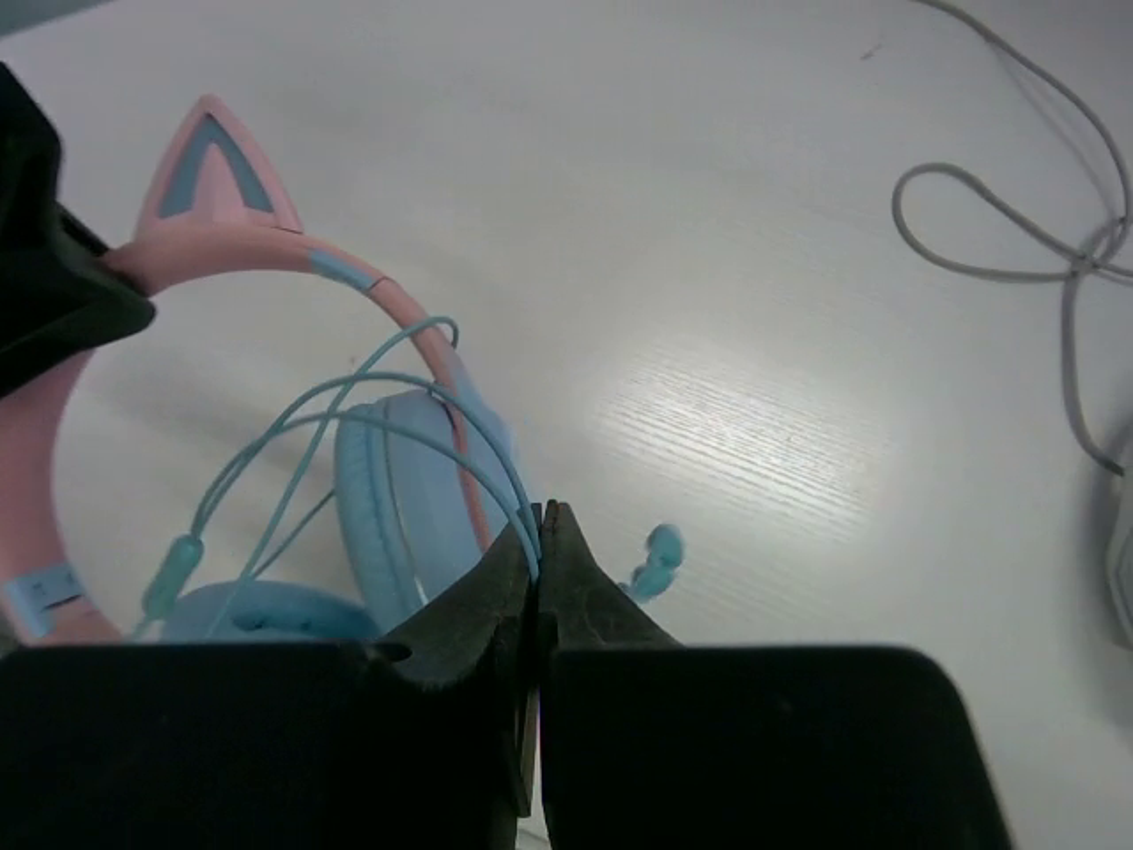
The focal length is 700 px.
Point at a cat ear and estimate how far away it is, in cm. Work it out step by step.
Position in the image: (215, 176)
Edge pixels: (214, 96), (218, 221)
Size in the image = √((218 - 214)² + (221 - 96)²) = 125 px
Physical size ≈ 4.0 cm
Depth = focal length × physical size / size in the image = 700 × 4.0 / 125 = 22.4 cm
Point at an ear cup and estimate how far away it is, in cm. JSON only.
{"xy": [269, 610], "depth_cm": 23.3}
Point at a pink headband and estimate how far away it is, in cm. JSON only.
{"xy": [218, 211], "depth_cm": 22.1}
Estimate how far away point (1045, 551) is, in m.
0.39
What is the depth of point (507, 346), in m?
0.40
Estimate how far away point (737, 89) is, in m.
0.44
